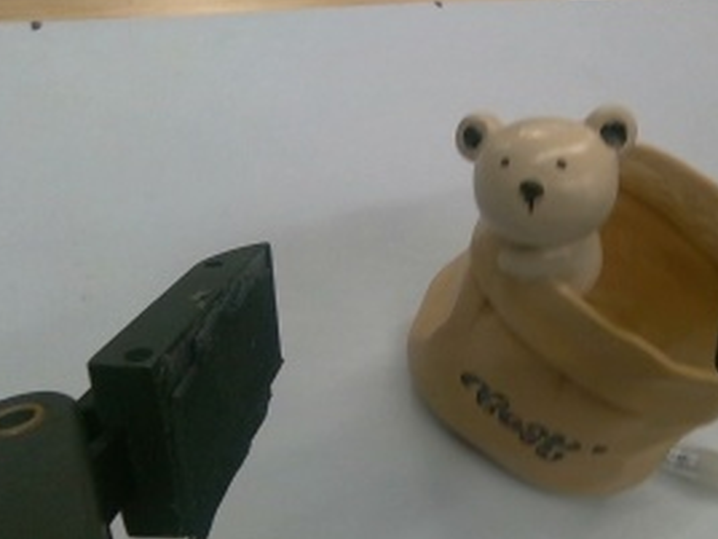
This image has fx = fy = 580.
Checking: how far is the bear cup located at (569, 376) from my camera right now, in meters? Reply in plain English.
In camera coordinates, the bear cup located at (569, 376) has a depth of 0.124m.

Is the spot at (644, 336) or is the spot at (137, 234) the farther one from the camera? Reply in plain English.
Comparing the spot at (137, 234) and the spot at (644, 336), the more distant object is the spot at (137, 234).

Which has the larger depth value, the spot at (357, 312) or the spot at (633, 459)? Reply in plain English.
Comparing the spot at (357, 312) with the spot at (633, 459), the object at greater depth is the spot at (357, 312).

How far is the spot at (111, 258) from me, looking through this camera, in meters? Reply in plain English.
The spot at (111, 258) sits 0.203m from the camera.

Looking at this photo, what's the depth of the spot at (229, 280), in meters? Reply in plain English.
From where the picture was taken, the spot at (229, 280) is about 0.086m away.

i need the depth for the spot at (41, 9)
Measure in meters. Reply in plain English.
By my estimate, the spot at (41, 9) is 0.315m from the camera.

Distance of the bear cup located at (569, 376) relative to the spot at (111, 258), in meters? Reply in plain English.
Taking depth into account, the spot at (111, 258) and the bear cup located at (569, 376) are 0.152m apart.

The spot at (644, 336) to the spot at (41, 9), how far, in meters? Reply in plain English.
Between the spot at (644, 336) and the spot at (41, 9), the distance is 0.323m.

